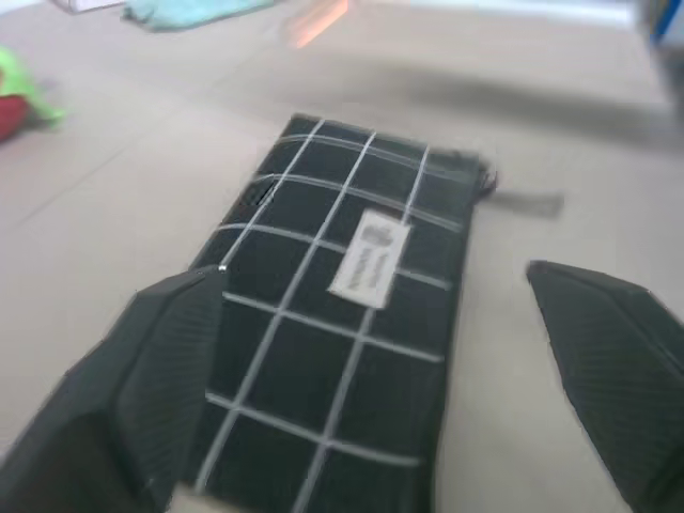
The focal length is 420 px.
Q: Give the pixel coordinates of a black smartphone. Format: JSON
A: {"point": null}
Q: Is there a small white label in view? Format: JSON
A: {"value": true}
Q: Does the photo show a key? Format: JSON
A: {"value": false}
